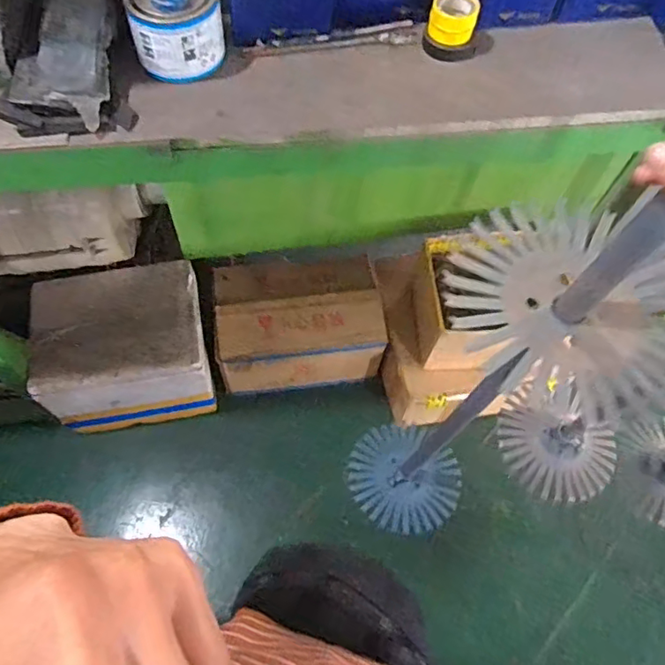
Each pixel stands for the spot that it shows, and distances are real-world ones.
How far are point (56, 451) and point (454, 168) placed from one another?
1.29 metres

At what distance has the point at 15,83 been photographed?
60.7 centimetres

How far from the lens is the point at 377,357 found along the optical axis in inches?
58.58

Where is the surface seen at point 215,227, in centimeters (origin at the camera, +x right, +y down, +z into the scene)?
(-28.6, -25.7, 132.5)

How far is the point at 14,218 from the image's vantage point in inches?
45.13

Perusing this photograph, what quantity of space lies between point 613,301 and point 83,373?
111.8cm

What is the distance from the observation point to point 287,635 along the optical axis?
1.606 feet

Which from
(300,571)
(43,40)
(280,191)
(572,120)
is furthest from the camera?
(280,191)

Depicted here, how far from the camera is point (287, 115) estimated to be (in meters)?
0.67

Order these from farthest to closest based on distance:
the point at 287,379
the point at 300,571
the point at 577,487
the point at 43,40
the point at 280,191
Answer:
1. the point at 287,379
2. the point at 280,191
3. the point at 577,487
4. the point at 43,40
5. the point at 300,571

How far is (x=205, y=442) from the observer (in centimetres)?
151.6

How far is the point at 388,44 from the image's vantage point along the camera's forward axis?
2.357 feet

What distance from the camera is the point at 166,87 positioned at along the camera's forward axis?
2.164 ft

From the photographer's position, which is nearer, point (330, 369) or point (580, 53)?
point (580, 53)

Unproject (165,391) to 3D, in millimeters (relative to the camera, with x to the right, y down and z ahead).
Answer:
(-419, 146, 1361)

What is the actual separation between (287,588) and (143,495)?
109.9 cm

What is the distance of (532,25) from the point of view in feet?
2.48

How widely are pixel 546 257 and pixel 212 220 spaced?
97.1cm

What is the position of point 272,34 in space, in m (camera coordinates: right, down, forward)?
(-0.077, -0.377, 0.690)

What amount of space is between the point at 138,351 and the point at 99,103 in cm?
75.4

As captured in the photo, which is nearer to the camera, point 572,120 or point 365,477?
point 572,120

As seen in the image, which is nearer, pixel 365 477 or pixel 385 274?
pixel 365 477

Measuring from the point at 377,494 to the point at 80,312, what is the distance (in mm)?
818
